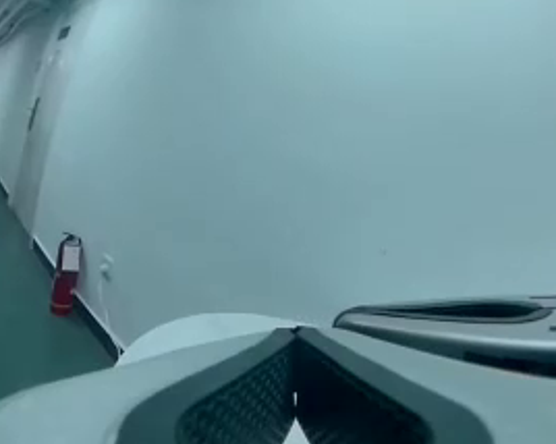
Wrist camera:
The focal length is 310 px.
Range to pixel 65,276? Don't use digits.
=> one hundred fifty-seven centimetres
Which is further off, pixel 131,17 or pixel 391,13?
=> pixel 131,17
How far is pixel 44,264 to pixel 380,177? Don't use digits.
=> two hundred thirty-four centimetres
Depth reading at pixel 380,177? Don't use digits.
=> seventy-eight centimetres
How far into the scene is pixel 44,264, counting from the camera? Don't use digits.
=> two hundred one centimetres
